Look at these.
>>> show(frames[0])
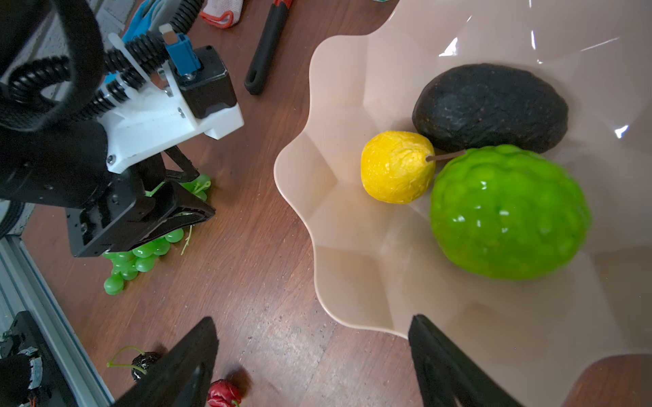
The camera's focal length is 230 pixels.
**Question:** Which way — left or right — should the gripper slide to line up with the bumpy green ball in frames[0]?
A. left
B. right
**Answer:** B. right

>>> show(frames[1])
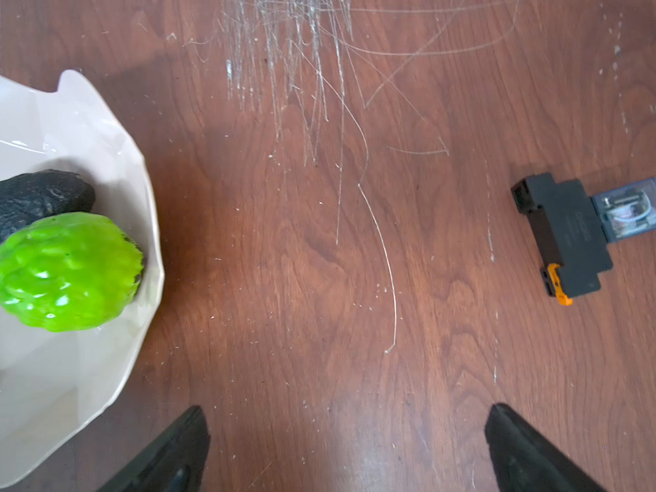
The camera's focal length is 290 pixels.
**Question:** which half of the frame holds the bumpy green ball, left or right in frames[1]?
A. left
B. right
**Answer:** A. left

